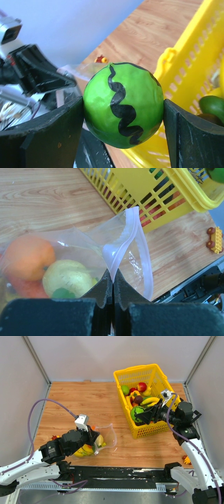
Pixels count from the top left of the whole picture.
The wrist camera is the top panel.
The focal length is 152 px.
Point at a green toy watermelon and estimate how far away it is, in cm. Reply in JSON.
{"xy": [123, 104], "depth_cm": 11.3}
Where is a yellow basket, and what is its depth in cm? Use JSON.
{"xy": [189, 69], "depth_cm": 26.0}
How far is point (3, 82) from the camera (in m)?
0.323
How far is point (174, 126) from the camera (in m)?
0.104
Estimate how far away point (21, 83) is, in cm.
30.6
